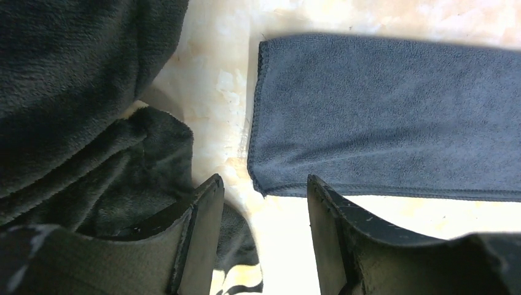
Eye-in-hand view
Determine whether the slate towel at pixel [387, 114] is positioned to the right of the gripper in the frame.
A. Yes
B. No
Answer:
A
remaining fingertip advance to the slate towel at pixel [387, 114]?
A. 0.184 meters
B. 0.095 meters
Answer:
B
